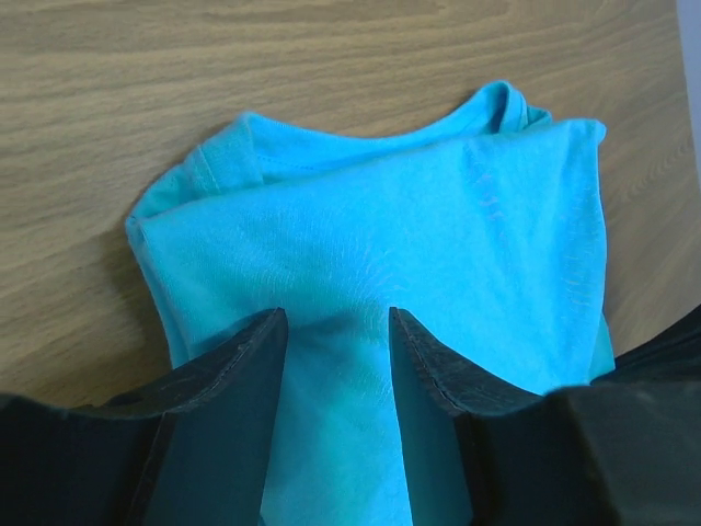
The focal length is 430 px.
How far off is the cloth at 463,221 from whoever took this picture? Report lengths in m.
0.205 meters
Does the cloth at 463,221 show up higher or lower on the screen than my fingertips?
higher
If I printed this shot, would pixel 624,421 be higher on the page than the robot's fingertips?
no
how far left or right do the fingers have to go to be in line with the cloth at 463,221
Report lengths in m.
0.059 meters to the right
